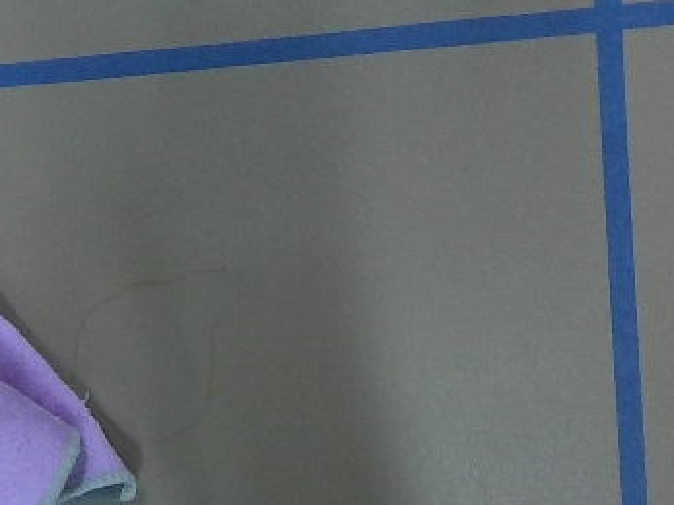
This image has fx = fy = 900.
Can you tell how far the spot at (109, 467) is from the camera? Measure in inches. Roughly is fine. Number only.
15
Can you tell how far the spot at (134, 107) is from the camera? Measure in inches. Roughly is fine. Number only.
15
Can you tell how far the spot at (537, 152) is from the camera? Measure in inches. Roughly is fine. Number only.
14
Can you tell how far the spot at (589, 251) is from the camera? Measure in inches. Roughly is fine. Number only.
14
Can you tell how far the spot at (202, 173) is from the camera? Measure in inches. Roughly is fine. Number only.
15
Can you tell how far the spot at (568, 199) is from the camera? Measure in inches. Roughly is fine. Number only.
14
